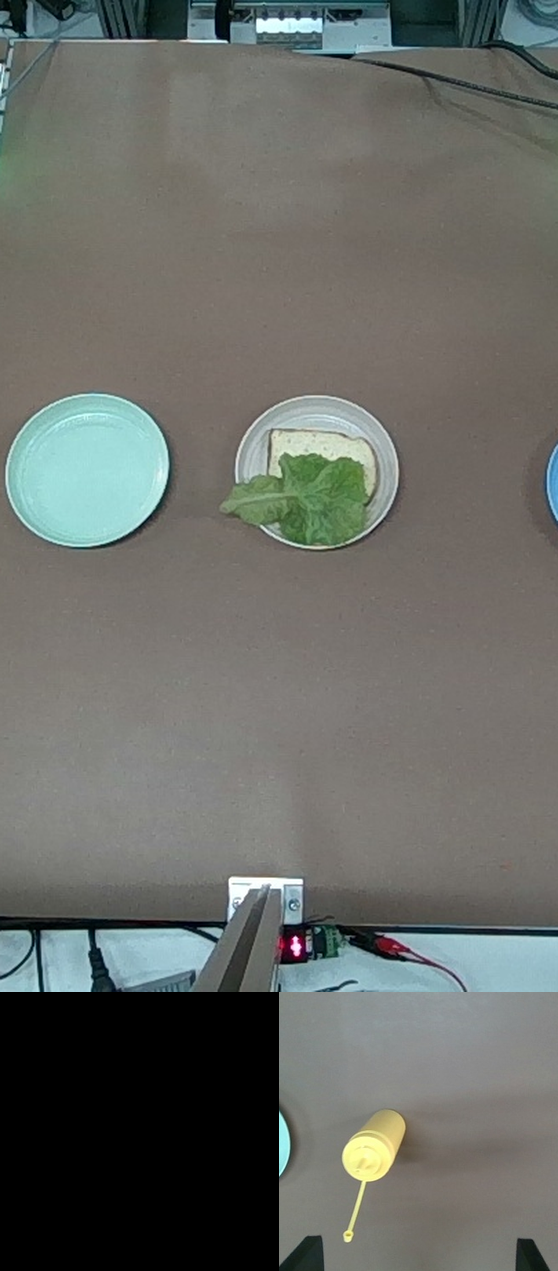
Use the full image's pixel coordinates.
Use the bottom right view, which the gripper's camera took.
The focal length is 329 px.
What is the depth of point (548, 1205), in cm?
61.1
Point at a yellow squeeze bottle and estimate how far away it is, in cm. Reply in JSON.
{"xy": [374, 1149], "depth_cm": 41.0}
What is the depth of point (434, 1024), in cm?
53.1
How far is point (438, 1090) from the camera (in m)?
0.557
